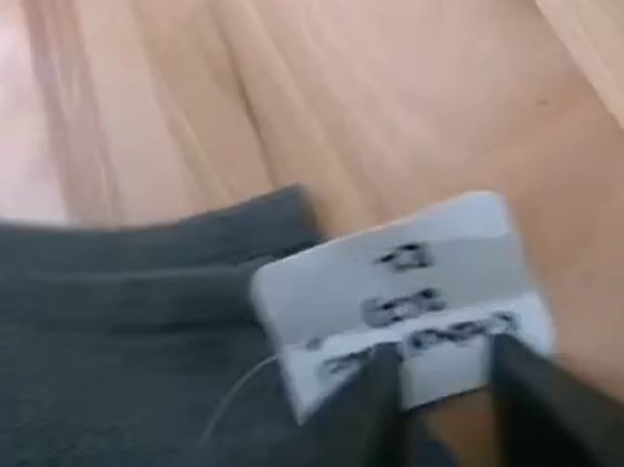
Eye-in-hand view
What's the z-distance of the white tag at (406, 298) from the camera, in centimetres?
I'd estimate 10.1 centimetres.
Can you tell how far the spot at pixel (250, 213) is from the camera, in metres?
It's about 0.124 metres away.
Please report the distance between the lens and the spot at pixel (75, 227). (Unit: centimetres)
I'd estimate 15.5 centimetres.
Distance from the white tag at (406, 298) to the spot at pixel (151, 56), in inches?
Around 3.5 inches.
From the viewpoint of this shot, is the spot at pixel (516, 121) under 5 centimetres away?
No
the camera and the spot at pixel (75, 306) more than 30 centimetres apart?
No
